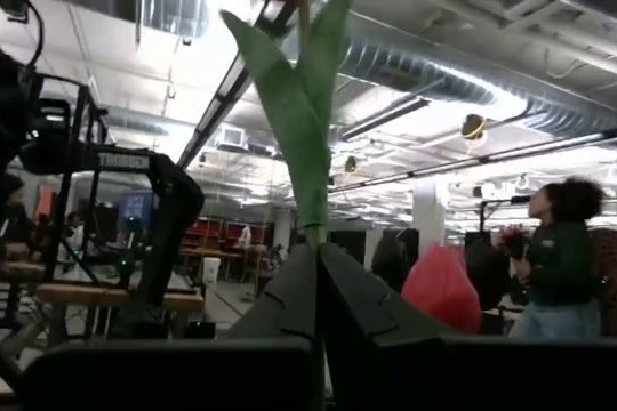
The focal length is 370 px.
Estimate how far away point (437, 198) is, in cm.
473.0
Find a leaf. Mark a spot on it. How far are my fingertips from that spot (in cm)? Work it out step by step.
Where the fingertips would meet: at (307, 265), depth ~ 10.9 cm
Leaf: at (322, 53), depth ~ 12.6 cm
Ahead = object depth - fingertip depth = 12.6 - 10.9 = 1.7 cm
Right of the fingertips ~ 0.7 cm
Down from the fingertips ~ -7.0 cm
Total distance = sqrt(ahead**2 + right**2 + down**2) = sqrt(1.7**2 + 0.7**2 + (-7.0)**2) = 7.2 cm
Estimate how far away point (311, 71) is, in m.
0.125
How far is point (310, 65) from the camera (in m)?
0.126
